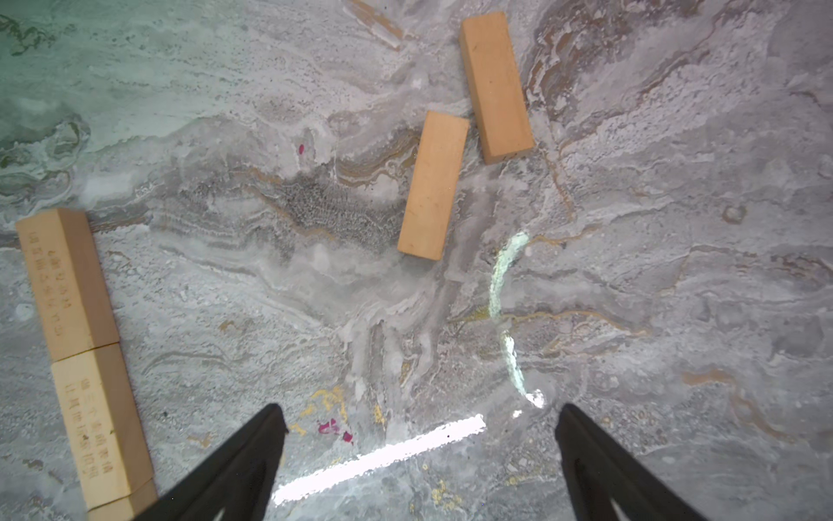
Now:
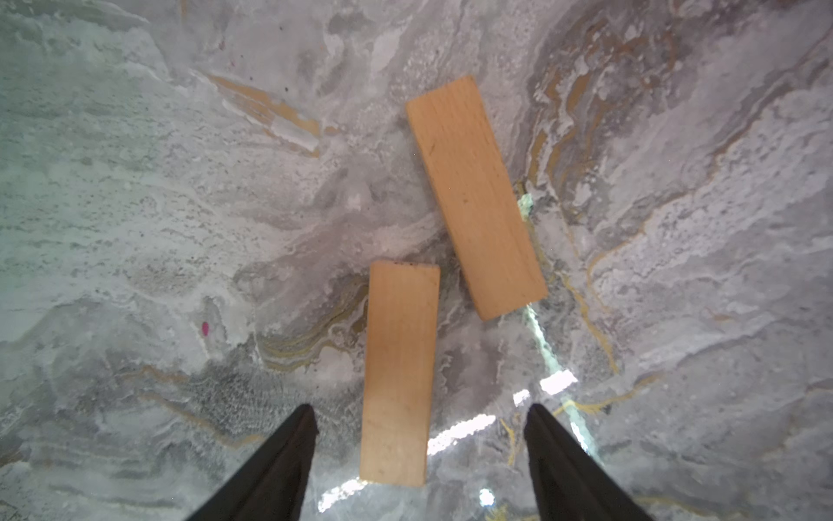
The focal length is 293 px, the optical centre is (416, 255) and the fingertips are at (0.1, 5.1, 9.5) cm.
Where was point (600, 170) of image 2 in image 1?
[573, 90]
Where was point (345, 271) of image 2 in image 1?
[403, 126]
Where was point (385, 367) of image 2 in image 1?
[426, 176]
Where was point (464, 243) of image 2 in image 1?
[486, 106]
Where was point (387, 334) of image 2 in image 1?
[430, 155]
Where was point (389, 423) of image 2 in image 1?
[423, 213]
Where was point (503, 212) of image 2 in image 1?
[512, 91]
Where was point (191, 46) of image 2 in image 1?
out of view
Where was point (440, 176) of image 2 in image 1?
[477, 65]
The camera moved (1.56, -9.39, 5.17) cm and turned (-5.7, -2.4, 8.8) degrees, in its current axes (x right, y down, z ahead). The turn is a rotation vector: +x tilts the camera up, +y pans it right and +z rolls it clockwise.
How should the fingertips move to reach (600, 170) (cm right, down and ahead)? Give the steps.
In image 1: (573, 90)
Lens distortion: small, but non-square pixels can throw off triangulation
Estimated depth ≈ 11.0 cm
Right of the camera ≈ 6.9 cm
Down from the camera ≈ -3.0 cm
From the fingertips = (right, down, depth) − fingertips = (6.9, -3.0, 11.0) − (0.1, 5.1, 9.5) = (6.8, -8.1, 1.5) cm
Between the fingers? no
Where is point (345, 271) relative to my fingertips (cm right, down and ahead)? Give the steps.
In image 1: (403, 126)
Lens distortion: small, but non-square pixels can throw off triangulation
Estimated depth ≈ 11.7 cm
Right of the camera = (x − centre x) × depth / focal length = (345 − 416) × 11.7 / 293 = -2.8 cm
Down from the camera = (y − centre y) × depth / focal length = (271 − 255) × 11.7 / 293 = 0.6 cm
From the fingertips = (right, down, depth) − fingertips = (-2.8, 0.6, 11.7) − (0.1, 5.1, 9.5) = (-2.9, -4.5, 2.2) cm
Between the fingers? no
